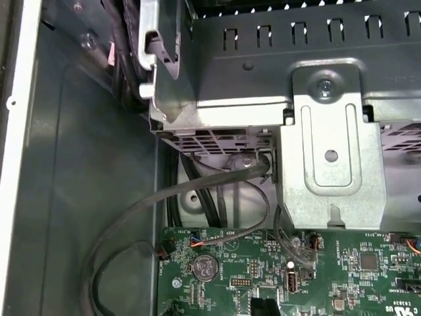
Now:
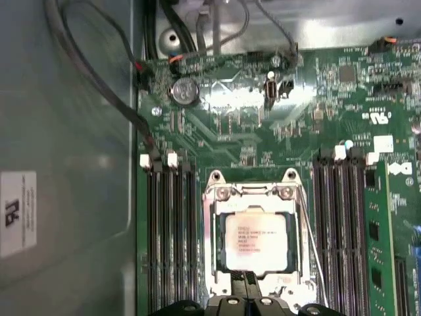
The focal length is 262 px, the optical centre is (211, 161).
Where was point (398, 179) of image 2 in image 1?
out of view
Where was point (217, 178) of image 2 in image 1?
out of view
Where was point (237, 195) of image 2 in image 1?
out of view
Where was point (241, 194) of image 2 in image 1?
out of view
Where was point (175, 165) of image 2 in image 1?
out of view
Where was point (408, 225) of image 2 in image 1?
out of view
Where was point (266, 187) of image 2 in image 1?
out of view
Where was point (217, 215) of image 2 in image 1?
out of view
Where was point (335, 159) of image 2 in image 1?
out of view
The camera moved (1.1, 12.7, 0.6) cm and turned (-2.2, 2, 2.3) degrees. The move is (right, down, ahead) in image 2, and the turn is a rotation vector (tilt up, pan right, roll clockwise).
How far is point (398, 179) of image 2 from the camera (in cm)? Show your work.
In image 1: out of view, so can't triangulate
Estimated depth ≈ 19.1 cm
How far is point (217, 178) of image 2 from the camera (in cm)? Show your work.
In image 1: out of view, so can't triangulate
Estimated depth ≈ 19.5 cm
